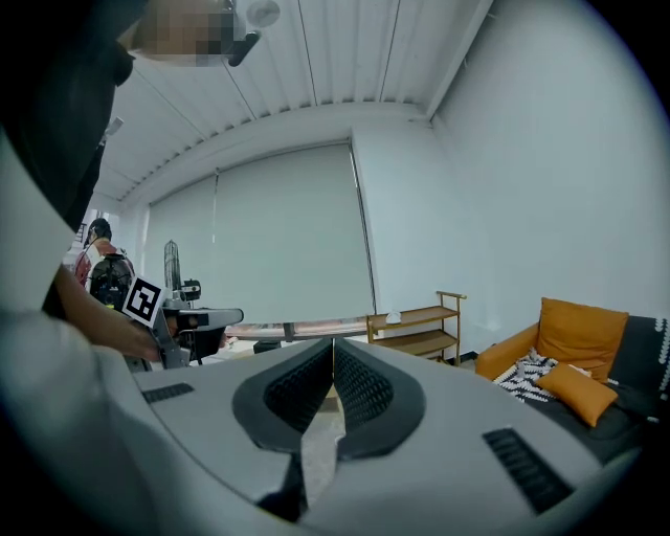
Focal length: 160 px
How do point (442, 335) and point (448, 190) compare, which is closer to the camera? Reply in plain English. -> In the depth comparison of point (442, 335) and point (448, 190), the closer one is point (442, 335).
how far apart point (282, 315) and point (201, 215)
Measure in centimetres. Reply in plain English. -> The actual distance between point (282, 315) and point (201, 215) is close to 155 centimetres.
Hey, which is nearer the camera, point (201, 215) or point (399, 161)? Reply in plain English. -> Of point (201, 215) and point (399, 161), the camera is closer to point (399, 161).
What depth would a depth sensor at the camera report for point (282, 315)? Measure in centimetres. Reply in plain English. -> The distance from the camera to point (282, 315) comes out to 142 centimetres.
For this image, determine the depth of point (420, 251). Measure in centimetres. Reply in plain English. -> Along the camera's viewing axis, point (420, 251) is 127 centimetres out.
